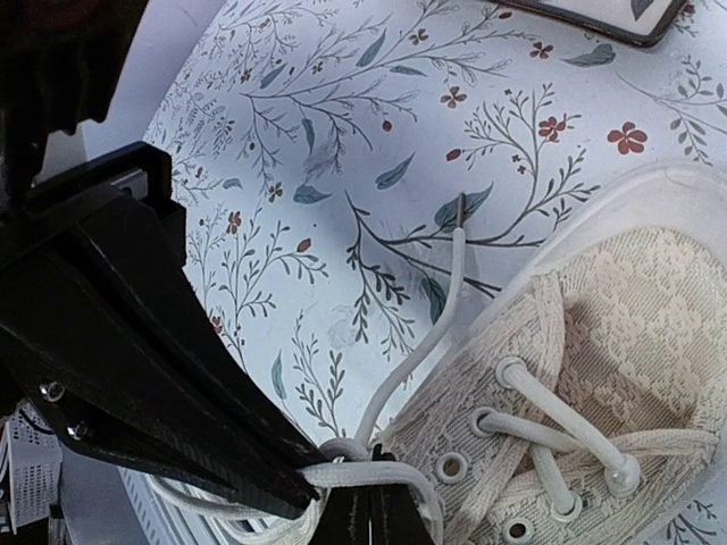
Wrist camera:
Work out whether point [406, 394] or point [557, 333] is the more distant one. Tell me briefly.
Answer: For point [406, 394] versus point [557, 333], the deeper object is point [406, 394].
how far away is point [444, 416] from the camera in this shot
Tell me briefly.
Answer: The depth of point [444, 416] is 10.2 centimeters.
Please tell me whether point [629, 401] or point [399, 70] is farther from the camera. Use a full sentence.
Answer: In terms of distance to the camera, between point [629, 401] and point [399, 70] the larger belongs to point [399, 70].
